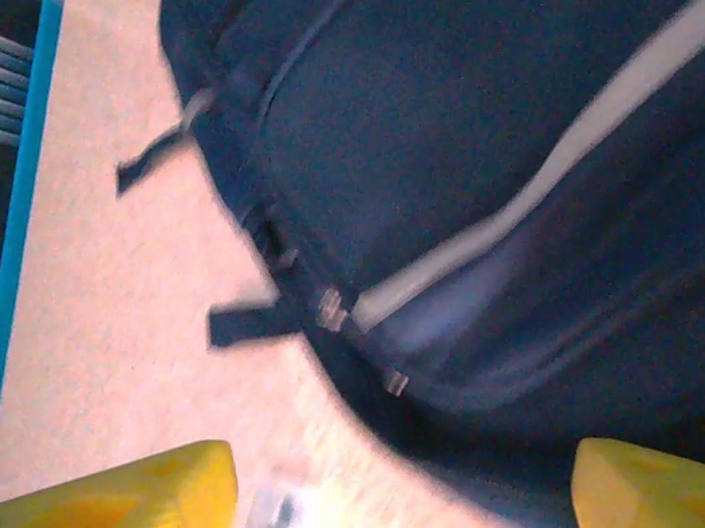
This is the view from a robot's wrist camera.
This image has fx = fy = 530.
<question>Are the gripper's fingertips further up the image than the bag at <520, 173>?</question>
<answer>No.</answer>
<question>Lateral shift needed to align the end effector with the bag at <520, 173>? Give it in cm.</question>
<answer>3.6 cm right.</answer>
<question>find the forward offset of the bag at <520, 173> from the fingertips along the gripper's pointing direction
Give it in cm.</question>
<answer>Approximately 8.8 cm.</answer>
